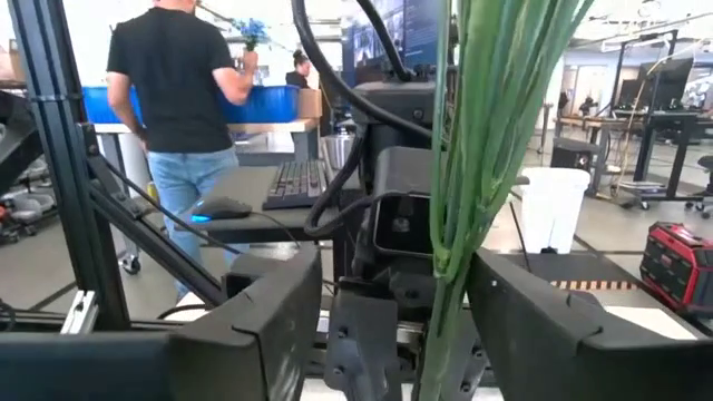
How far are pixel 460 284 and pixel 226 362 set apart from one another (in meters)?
0.08

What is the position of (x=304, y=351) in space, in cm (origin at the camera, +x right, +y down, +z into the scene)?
(-1.3, 3.6, 8.7)

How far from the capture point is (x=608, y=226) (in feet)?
10.29

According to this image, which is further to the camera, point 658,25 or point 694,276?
point 658,25

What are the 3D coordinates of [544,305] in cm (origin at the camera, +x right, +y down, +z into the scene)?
(3.6, 2.0, 6.9)

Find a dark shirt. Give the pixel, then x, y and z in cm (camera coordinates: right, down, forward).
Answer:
(183, 100), at (-72.8, -41.5, 147.0)

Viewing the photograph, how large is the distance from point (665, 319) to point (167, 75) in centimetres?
166.2

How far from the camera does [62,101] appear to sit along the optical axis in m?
0.35

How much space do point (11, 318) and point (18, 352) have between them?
0.66 metres

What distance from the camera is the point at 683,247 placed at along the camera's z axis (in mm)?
2007

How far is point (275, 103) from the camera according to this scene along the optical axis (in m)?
2.10

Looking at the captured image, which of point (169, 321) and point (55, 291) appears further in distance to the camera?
point (55, 291)

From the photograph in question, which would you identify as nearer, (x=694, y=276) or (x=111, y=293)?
(x=111, y=293)

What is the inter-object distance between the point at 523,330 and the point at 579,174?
3.04 meters

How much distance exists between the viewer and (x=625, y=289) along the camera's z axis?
221.5cm

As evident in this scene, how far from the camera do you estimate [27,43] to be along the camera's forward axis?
1.103 ft

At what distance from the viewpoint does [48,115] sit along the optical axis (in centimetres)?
35.3

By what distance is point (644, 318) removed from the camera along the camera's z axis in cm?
52.5
